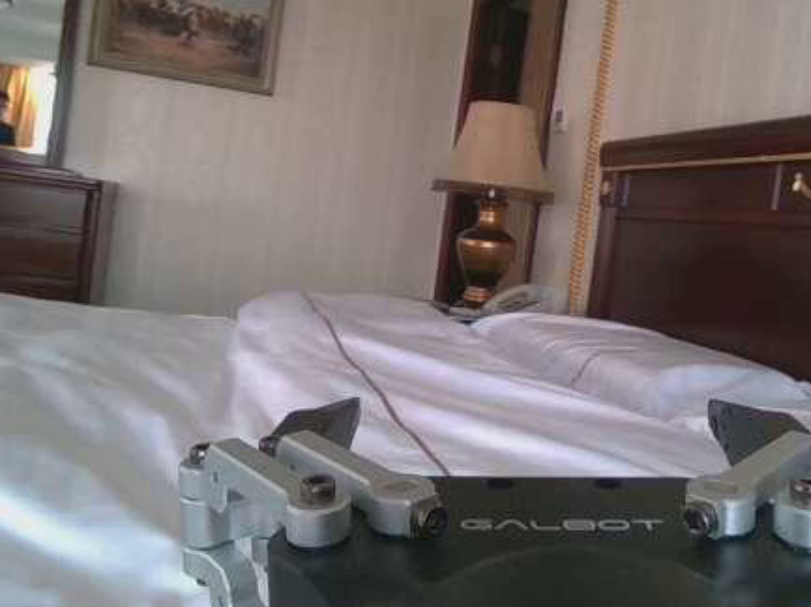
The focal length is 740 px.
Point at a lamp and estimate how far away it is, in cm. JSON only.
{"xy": [495, 163], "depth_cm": 245.5}
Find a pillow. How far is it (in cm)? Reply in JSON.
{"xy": [656, 375], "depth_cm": 129.9}
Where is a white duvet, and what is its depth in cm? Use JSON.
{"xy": [57, 416], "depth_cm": 75.2}
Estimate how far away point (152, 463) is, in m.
0.691
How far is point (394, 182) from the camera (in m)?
3.750
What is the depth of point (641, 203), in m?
2.030
